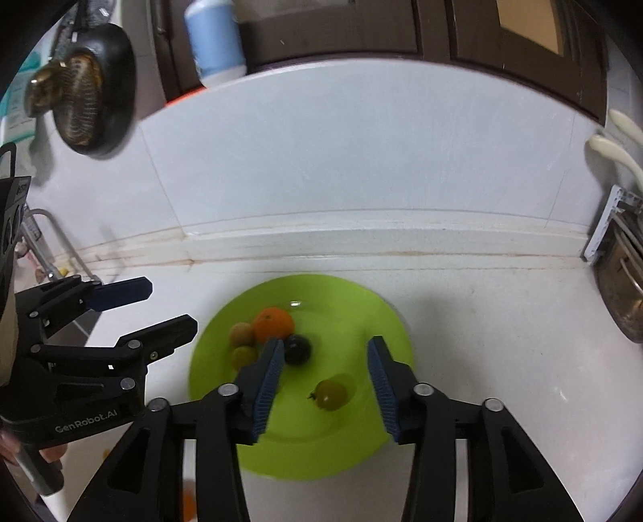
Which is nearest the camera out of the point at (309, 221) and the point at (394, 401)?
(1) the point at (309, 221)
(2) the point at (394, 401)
(2) the point at (394, 401)
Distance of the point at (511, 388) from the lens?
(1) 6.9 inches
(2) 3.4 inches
(1) 6.9 inches
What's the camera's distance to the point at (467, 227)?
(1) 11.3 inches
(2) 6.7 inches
(1) 11.3 inches
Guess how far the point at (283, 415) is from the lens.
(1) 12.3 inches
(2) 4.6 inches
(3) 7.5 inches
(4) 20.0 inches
(3) 7.5 inches
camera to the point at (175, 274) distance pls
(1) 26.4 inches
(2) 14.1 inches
(2) 14.1 inches
